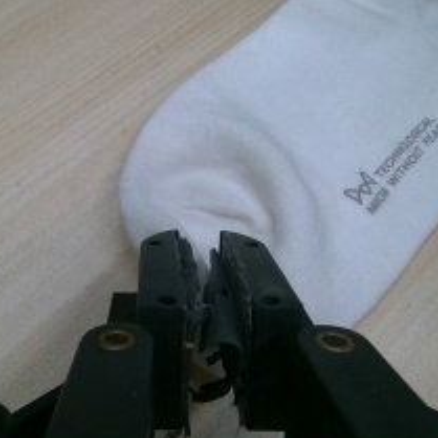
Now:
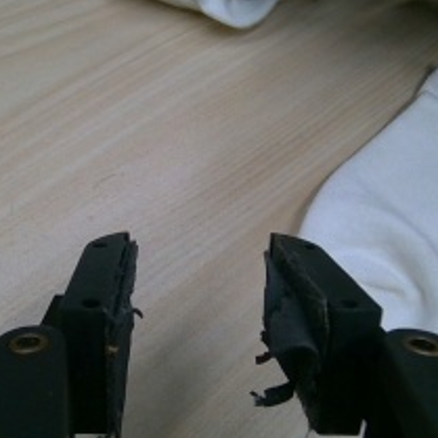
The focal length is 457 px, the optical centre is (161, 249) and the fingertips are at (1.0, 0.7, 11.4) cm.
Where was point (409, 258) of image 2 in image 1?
[262, 179]
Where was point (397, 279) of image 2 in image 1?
[244, 205]
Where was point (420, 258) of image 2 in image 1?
[274, 178]
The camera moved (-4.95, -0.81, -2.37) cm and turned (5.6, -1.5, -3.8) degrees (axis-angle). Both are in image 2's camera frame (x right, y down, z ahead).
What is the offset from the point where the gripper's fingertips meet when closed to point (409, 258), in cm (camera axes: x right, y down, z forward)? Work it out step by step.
In image 1: (262, 179)
Lens distortion: small
Without the rotation = (262, 179) rotated by (-5.6, 1.5, 3.8) degrees = (277, 231)
Shift in x = 277 − 409 = -132 px
Pixels from centre = 277 − 161 = 116 px
Depth = (focal length × move right − pixels from centre × move ahead) ÷ shift = (457 × (-4.95) − 116 × (-2.37)) ÷ (-132) = (-2262.15 − (-274.92)) ÷ (-132) = -1987.23 ÷ (-132) = 15.1 cm
Right of the camera = (x − centre x) × depth ÷ focal length = (409 − 161) × 15.1 ÷ 457 = 8.2 cm
Down from the camera = (y − centre y) × depth ÷ focal length = (258 − 249) × 15.1 ÷ 457 = 0.3 cm
Offset = (right, down, depth) − fingertips = (8.2, 0.3, 15.1) − (1.0, 0.7, 11.4) = (7.2, -0.4, 3.7) cm
Between the fingers? no
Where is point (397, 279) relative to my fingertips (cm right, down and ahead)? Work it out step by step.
In image 1: (244, 205)
Lens distortion: small
Without the rotation = (244, 205) rotated by (-5.6, 1.5, 3.8) degrees = (257, 256)
Shift in x = 257 − 397 = -140 px
Pixels from centre = 257 − 161 = 96 px
Depth = (focal length × move right − pixels from centre × move ahead) ÷ shift = (457 × (-4.95) − 96 × (-2.37)) ÷ (-140) = (-2262.15 − (-227.52)) ÷ (-140) = -2034.63 ÷ (-140) = 14.5 cm
Right of the camera = (x − centre x) × depth ÷ focal length = (397 − 161) × 14.5 ÷ 457 = 7.5 cm
Down from the camera = (y − centre y) × depth ÷ focal length = (279 − 249) × 14.5 ÷ 457 = 1.0 cm
Offset = (right, down, depth) − fingertips = (7.5, 1.0, 14.5) − (1.0, 0.7, 11.4) = (6.5, 0.3, 3.1) cm
Between the fingers? no
